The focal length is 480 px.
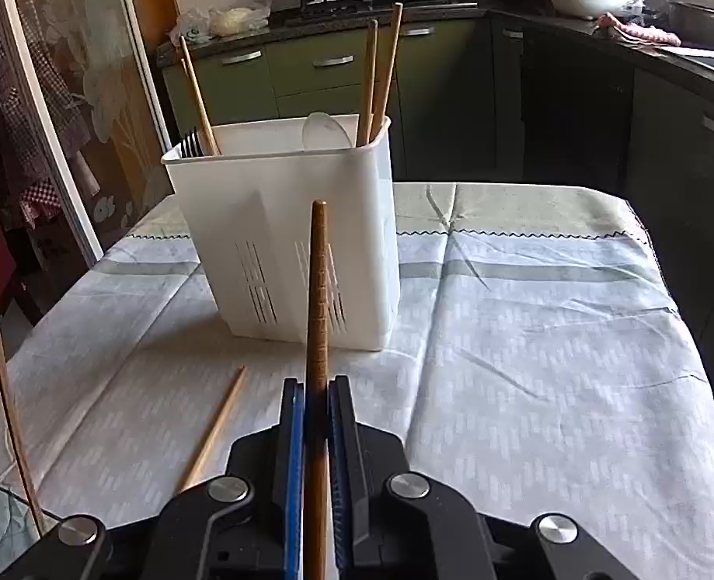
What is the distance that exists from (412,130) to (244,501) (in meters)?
1.921

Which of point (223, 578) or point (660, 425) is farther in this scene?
point (660, 425)

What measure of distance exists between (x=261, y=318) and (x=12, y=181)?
1245 mm

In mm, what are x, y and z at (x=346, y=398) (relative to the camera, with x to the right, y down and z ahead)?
(-2, 26, 112)

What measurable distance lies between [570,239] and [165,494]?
413mm

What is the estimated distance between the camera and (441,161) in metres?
1.959

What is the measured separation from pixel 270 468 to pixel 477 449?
8.39 inches

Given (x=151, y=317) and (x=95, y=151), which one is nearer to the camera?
(x=151, y=317)

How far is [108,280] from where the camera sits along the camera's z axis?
0.476 m

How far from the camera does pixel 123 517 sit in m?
0.253

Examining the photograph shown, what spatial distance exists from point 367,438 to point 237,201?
224mm

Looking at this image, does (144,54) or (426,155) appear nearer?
(144,54)

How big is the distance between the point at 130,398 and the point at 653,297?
43.6 centimetres

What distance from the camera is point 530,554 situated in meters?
0.070

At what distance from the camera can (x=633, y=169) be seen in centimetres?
100.8

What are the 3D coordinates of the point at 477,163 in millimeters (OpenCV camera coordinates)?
(528, -541, 1981)

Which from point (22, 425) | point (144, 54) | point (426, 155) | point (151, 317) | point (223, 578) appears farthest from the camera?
point (426, 155)

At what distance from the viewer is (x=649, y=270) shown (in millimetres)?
383

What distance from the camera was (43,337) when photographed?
40.8cm

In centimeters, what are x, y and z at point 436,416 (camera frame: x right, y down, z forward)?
(5.2, 8.1, 29.8)

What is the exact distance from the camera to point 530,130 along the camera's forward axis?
60.47 inches

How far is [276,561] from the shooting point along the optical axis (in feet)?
0.226

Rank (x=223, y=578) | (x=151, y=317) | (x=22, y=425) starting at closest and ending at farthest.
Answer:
(x=223, y=578)
(x=22, y=425)
(x=151, y=317)
